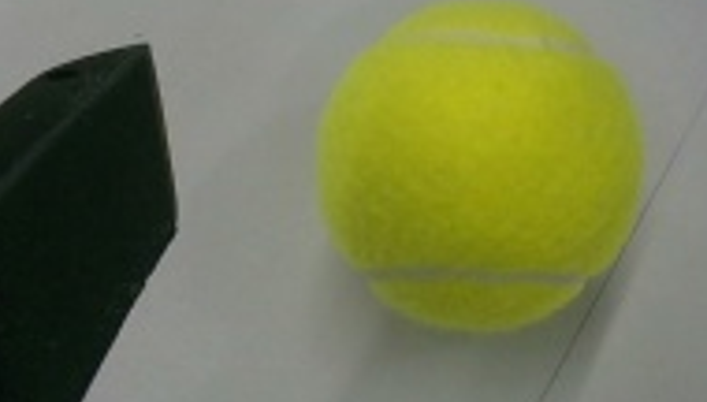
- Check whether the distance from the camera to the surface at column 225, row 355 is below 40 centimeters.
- yep
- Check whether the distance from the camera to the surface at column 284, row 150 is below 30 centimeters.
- yep
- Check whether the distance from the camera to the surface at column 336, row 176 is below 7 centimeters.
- nope
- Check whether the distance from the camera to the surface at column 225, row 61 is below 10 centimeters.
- nope
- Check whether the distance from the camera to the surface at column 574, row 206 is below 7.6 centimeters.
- nope
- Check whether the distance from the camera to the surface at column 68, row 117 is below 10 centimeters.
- yep
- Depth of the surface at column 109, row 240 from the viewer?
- 8.8 centimeters
